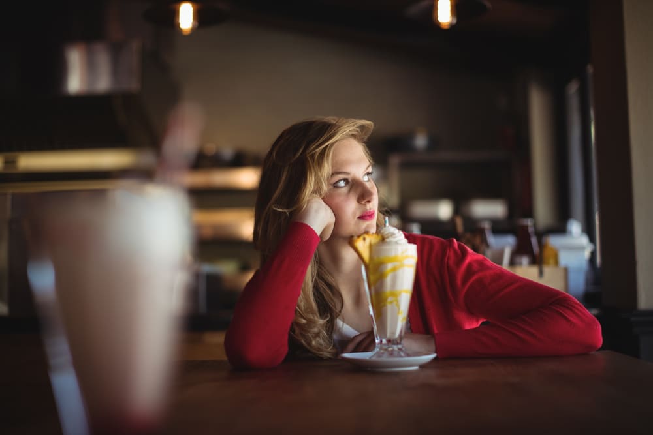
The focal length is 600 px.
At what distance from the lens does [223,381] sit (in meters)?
1.07

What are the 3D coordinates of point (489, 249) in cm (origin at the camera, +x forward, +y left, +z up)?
(233, -63, -12)

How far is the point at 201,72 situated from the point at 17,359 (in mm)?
4928

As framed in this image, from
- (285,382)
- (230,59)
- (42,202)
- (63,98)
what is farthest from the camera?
(230,59)

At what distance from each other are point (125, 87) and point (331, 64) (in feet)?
6.93

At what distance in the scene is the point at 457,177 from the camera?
18.9 ft

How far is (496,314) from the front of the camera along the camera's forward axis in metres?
1.50

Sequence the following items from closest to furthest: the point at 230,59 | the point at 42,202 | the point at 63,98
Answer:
the point at 42,202, the point at 63,98, the point at 230,59

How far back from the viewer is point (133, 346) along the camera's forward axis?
9.12ft

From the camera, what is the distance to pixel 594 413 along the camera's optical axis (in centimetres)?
75

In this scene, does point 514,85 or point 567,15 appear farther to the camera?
point 514,85

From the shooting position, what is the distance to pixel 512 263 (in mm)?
2420

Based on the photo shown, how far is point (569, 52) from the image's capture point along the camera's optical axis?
15.2 feet

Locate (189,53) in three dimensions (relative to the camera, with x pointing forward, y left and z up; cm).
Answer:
(625, 143, 171)

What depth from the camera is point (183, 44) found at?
627cm

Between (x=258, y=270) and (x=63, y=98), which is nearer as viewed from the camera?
(x=258, y=270)

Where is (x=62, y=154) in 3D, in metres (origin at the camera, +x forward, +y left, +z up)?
(5.71, 2.51, 0.60)

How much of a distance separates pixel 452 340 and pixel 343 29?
5.10m

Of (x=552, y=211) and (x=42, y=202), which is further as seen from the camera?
(x=552, y=211)

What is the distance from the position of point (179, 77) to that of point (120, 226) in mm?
2130

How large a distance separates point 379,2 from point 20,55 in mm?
3104

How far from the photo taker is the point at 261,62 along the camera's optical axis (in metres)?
6.18

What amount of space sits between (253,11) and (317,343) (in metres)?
5.06
